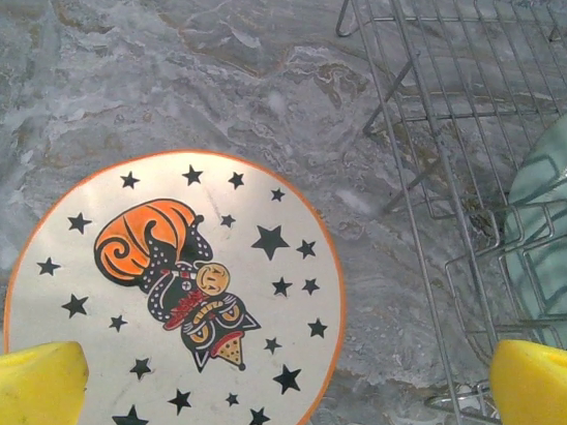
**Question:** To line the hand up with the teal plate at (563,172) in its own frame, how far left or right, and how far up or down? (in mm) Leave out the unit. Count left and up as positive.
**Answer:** (-205, -31)

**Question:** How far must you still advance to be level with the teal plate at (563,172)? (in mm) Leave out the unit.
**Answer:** 216

